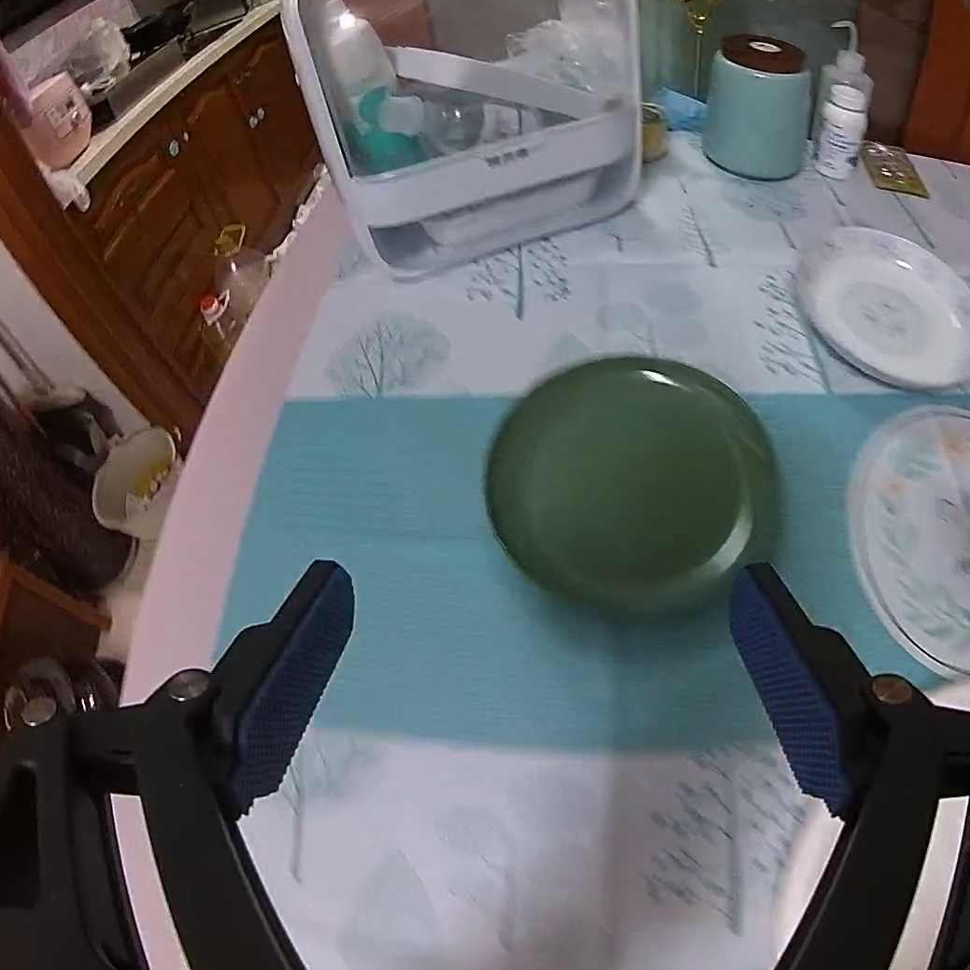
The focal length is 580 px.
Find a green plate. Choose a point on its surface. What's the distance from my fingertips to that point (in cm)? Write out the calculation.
Where the fingertips would meet: at (534, 569), depth ≈ 13.1 cm
Green plate: at (629, 476), depth ≈ 34.9 cm
Ahead = object depth - fingertip depth = 34.9 - 13.1 = 21.8 cm
Right of the fingertips ≈ 5.8 cm
Down from the fingertips ≈ 0.0 cm
Straight-line distance = √(ahead² + right² + down²) = √(21.8² + 5.8² + 0.0²) = 22.6 cm
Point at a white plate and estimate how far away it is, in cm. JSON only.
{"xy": [883, 302], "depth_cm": 41.3}
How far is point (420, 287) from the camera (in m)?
0.474
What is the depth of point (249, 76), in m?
1.431
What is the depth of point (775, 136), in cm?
48.7
